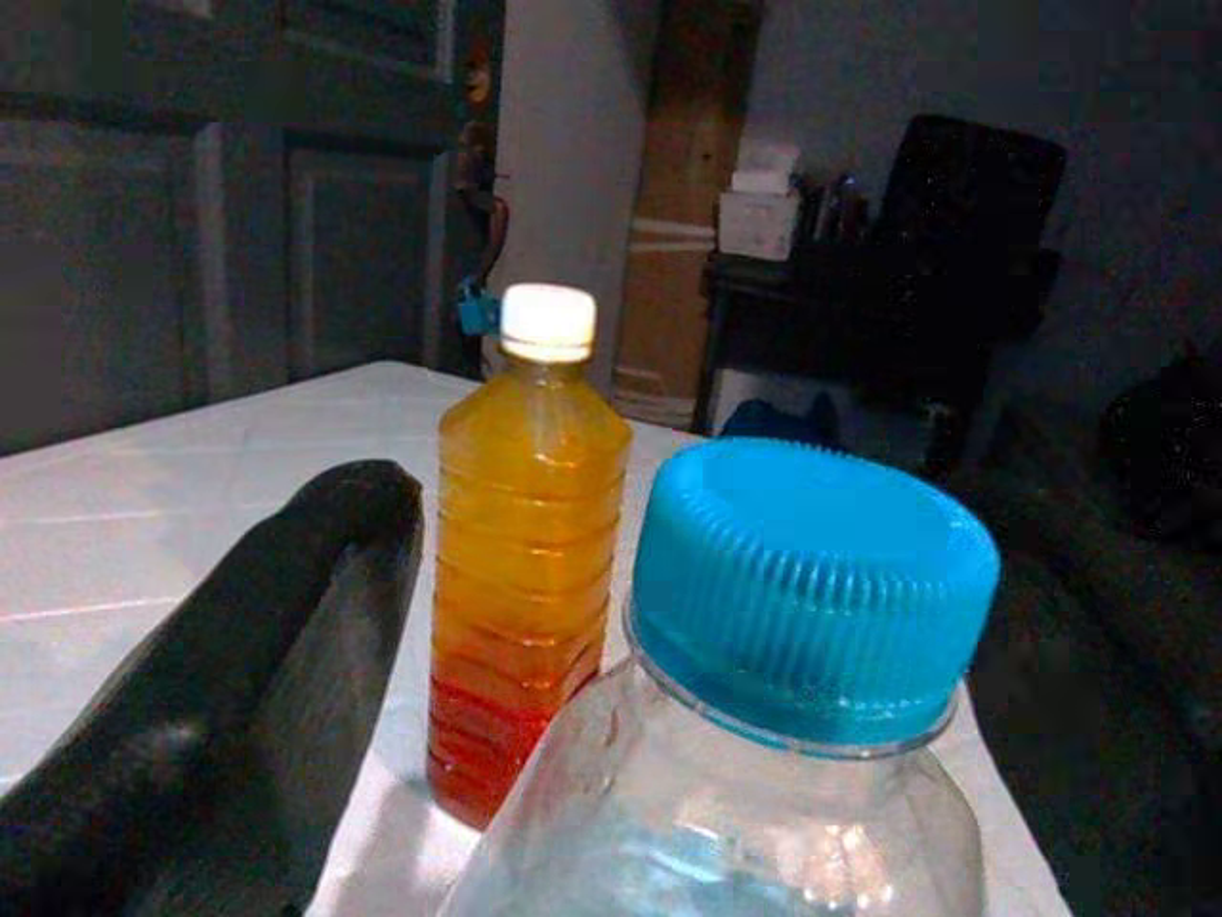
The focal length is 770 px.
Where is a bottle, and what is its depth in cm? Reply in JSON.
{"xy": [531, 447], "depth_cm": 22.9}
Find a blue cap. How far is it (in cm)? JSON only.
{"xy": [812, 583], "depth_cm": 5.9}
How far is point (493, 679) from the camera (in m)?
0.260
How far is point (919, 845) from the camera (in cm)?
7.2
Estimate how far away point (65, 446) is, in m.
0.570
